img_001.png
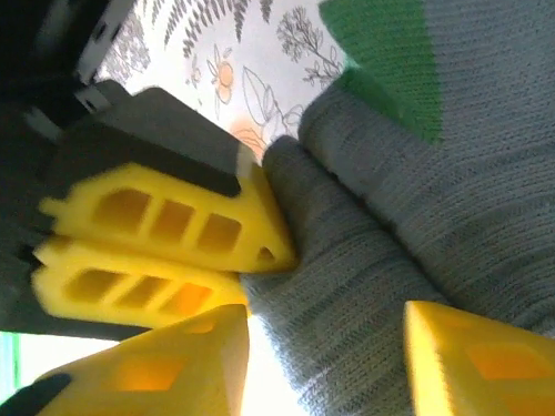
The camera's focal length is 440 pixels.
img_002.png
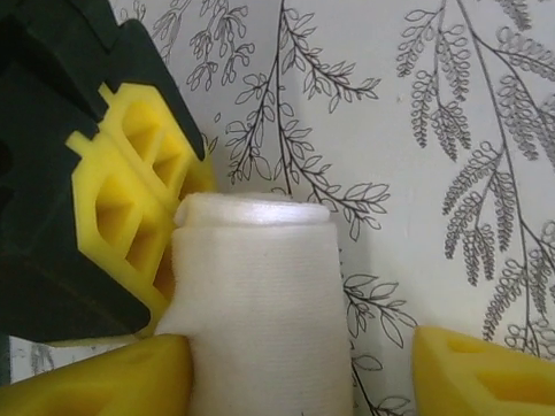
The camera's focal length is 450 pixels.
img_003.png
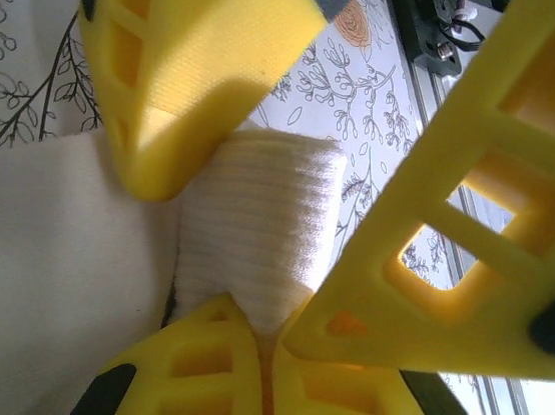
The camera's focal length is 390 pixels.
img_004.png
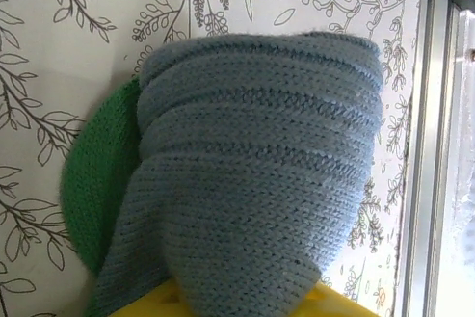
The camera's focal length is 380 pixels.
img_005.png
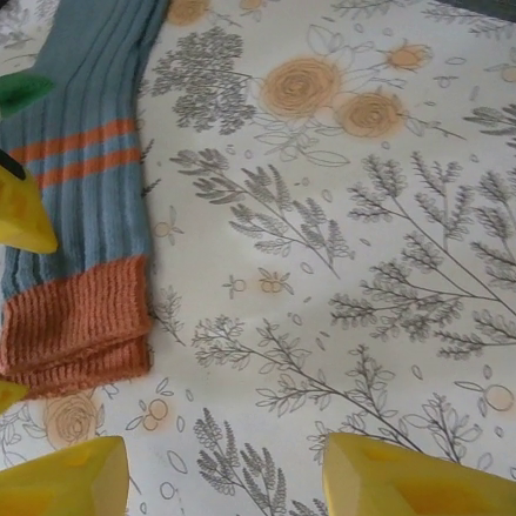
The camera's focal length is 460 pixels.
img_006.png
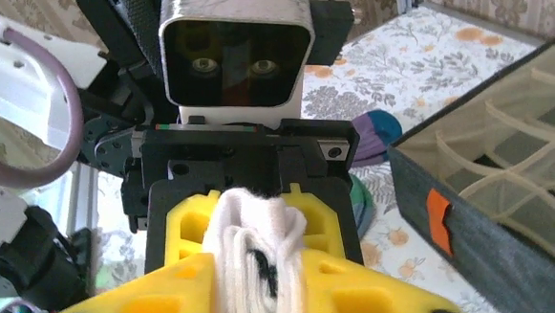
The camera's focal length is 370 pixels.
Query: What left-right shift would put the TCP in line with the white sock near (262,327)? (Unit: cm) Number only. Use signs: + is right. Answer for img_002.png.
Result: -0.7
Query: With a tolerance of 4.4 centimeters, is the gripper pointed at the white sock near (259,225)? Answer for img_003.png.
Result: yep
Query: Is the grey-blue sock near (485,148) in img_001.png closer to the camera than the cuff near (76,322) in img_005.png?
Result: yep
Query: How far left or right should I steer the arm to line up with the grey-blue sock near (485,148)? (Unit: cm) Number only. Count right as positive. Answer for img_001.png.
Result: +3.3
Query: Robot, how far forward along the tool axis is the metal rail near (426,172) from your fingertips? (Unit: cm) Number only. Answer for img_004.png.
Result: 13.7
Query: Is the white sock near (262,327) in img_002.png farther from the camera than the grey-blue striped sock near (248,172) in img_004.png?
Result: yep
